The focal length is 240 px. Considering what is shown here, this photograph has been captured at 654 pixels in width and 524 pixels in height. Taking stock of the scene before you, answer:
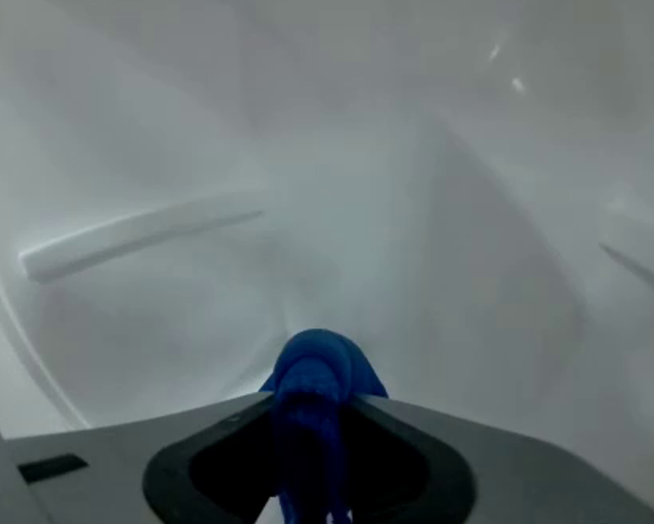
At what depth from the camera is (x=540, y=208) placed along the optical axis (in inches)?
3.53

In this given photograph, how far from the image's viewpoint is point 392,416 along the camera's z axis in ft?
0.241

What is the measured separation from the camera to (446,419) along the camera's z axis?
0.067 meters

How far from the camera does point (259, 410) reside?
77 mm

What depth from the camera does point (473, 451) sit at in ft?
0.159
